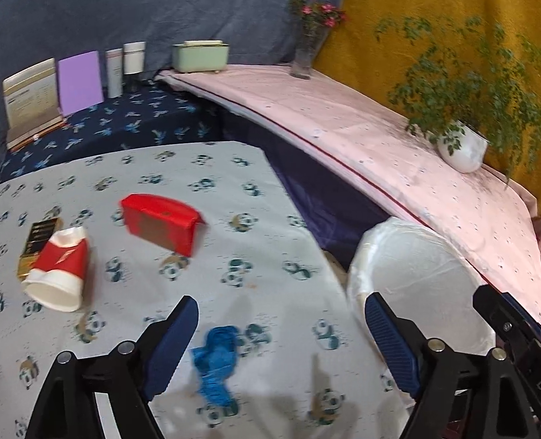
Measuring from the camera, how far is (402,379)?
6.3 centimetres

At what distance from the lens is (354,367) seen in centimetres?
18.9

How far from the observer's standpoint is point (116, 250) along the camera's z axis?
24.1 cm

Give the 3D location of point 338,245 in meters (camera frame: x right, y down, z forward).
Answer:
(0.205, 0.078, 0.715)

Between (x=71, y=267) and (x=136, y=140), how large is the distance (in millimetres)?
506

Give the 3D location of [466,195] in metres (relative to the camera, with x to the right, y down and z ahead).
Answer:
(0.479, -0.065, 0.458)

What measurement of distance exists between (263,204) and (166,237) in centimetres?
14.5

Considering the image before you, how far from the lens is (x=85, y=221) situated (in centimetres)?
25.9

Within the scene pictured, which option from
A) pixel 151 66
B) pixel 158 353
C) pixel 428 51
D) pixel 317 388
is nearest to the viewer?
pixel 158 353

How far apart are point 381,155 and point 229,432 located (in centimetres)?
52.4

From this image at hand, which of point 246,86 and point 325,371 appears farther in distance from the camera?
point 246,86

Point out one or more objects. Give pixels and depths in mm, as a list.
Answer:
- panda-print tablecloth [239,209]: 322 mm
- crumpled blue scrap [215,362]: 157 mm
- red box [161,225]: 229 mm
- white liner [418,281]: 374 mm

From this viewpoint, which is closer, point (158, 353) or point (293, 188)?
point (158, 353)

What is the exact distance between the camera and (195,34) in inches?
29.22

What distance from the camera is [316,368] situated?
18.7 centimetres

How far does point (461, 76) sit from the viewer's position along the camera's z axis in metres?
0.442

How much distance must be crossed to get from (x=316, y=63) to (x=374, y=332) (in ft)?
4.171

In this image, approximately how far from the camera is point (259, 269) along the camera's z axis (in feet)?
0.846
